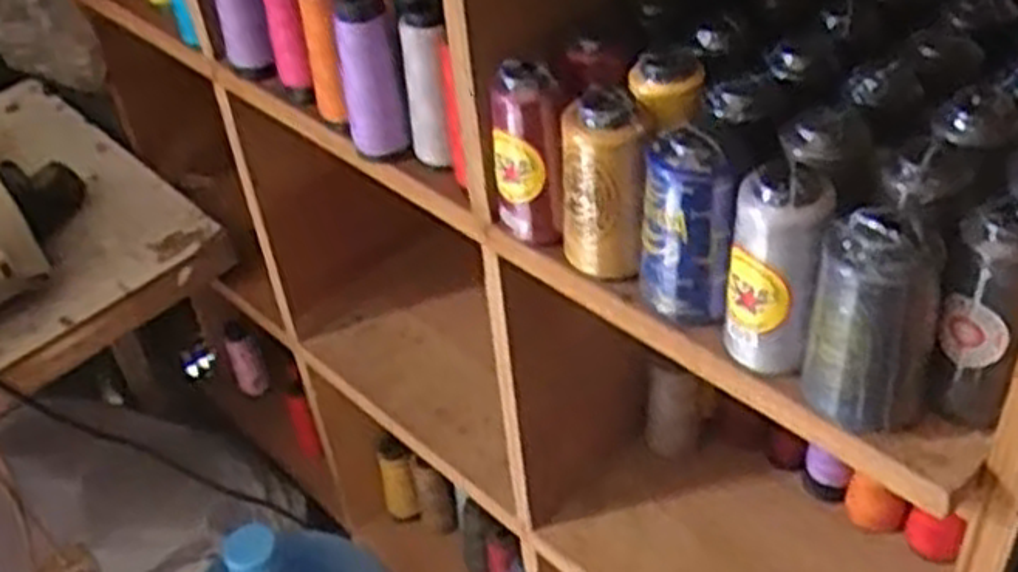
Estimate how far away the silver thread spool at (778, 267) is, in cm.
53.5
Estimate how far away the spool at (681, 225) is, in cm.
56.7
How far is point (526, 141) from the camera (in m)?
0.612
